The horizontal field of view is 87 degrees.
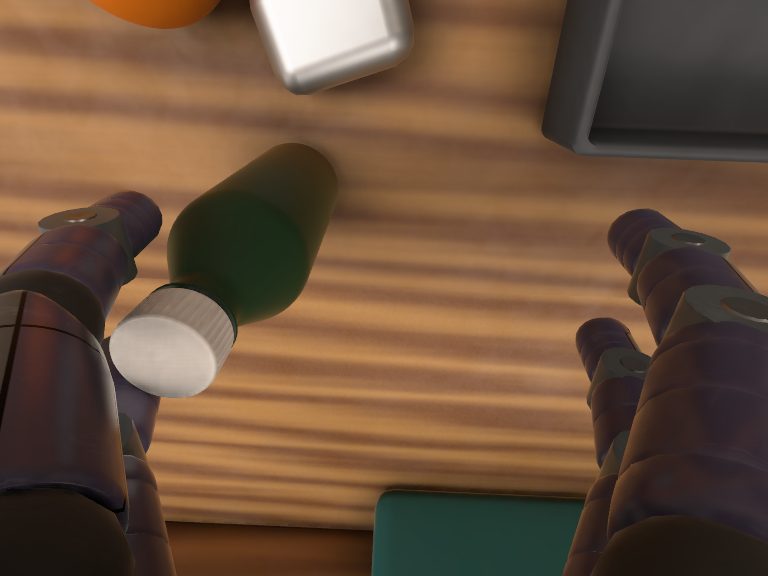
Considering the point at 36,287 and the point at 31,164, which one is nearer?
the point at 36,287

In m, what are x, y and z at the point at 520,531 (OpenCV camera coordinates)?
(0.135, 0.240, 0.403)

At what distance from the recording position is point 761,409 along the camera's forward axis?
54mm

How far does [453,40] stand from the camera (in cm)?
24.7

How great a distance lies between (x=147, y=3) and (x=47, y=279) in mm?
173

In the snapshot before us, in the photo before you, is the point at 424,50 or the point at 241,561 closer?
the point at 424,50

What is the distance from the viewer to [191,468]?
0.447 m

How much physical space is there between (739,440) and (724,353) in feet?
0.070

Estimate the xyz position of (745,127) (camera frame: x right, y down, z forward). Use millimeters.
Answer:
(229, -102, 259)

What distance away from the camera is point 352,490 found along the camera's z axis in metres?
0.458

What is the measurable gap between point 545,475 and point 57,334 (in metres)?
0.474

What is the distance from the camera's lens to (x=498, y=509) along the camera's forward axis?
423 millimetres

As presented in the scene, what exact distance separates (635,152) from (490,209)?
99 millimetres

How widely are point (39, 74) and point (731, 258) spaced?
50.1 cm

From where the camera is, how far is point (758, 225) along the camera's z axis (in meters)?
0.297

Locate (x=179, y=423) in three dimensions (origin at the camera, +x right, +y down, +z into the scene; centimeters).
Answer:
(-20.7, 13.7, 41.4)

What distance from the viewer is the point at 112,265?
4.07 inches

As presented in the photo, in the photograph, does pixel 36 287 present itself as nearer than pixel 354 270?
Yes

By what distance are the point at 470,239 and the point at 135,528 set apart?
0.268m

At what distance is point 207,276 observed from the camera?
137 millimetres

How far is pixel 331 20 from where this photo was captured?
202 millimetres

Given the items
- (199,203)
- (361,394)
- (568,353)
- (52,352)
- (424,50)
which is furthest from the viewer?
(361,394)

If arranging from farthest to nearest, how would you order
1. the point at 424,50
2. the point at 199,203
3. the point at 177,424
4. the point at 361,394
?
the point at 177,424 → the point at 361,394 → the point at 424,50 → the point at 199,203
